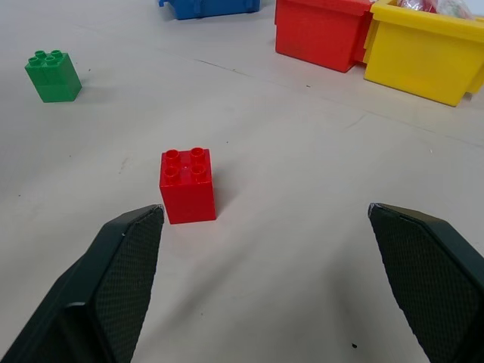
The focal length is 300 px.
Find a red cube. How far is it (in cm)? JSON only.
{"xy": [187, 186], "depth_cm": 16.5}
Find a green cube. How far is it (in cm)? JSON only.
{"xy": [52, 75], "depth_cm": 27.2}
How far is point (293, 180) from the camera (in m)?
0.20
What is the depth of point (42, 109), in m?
0.28
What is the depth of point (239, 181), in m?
0.21
